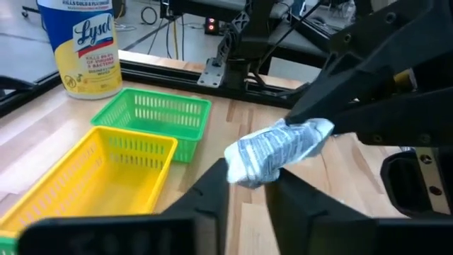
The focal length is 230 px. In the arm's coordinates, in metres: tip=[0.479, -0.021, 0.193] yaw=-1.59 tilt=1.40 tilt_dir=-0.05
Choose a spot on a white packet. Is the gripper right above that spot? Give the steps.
White packet: pixel (279, 145)
Spot straight below the gripper: (249, 169)
Gap right in the picture ≈ 0.006 m
Gap up in the picture ≈ -0.012 m (as if seen from straight overhead; perspective puts the point's pixel above the landing spot)
Picture right, in the arm's axes = (cos(yaw), sin(yaw)) = (cos(-1.59), sin(-1.59)) = (-0.019, -1.000)
Picture up, in the arm's axes = (-sin(yaw), cos(yaw)) = (1.000, -0.019)
Move = gap right * picture right + gap up * picture up = 0.006 * (-0.019, -1.000) + (-0.012) * (1.000, -0.019) = (-0.012, -0.006) m
Target = tip + move = (0.479, -0.021) + (-0.012, -0.006) = (0.467, -0.027) m
Length of the move = sqrt((-0.012)^2 + (-0.006)^2) = 0.013 m
Lined up (within 0.02 m)? 0.013 < 0.02, so yes
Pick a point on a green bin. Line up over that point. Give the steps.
Green bin: pixel (142, 110)
Spot straight below the gripper: (249, 169)
Gap right in the picture ≈ -0.145 m
Gap up in the picture ≈ 0.286 m
Picture right, in the arm's axes = (cos(yaw), sin(yaw)) = (cos(-1.59), sin(-1.59)) = (-0.019, -1.000)
Picture up, in the arm's axes = (-sin(yaw), cos(yaw)) = (1.000, -0.019)
Move = gap right * picture right + gap up * picture up = -0.145 * (-0.019, -1.000) + 0.286 * (1.000, -0.019) = (0.289, 0.140) m
Target = tip + move = (0.479, -0.021) + (0.289, 0.140) = (0.768, 0.119) m
Length of the move = sqrt(0.289^2 + 0.140^2) = 0.321 m
Already lined up (within 0.02 m)? 0.321 >= 0.02, so no
